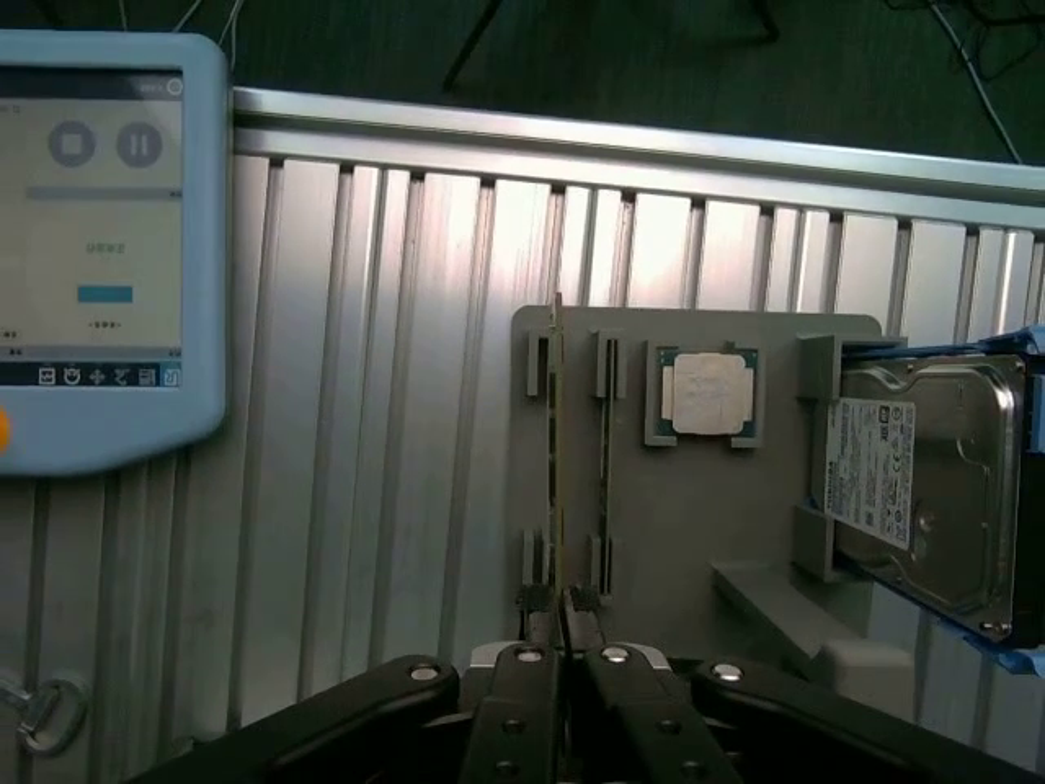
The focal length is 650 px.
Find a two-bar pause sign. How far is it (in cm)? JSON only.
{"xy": [141, 144], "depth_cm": 32.9}
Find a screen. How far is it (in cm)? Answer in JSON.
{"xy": [98, 247], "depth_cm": 32.9}
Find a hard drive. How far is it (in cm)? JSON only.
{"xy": [956, 489], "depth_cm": 23.8}
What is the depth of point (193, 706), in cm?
36.7
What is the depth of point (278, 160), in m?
0.363
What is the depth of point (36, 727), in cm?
36.2
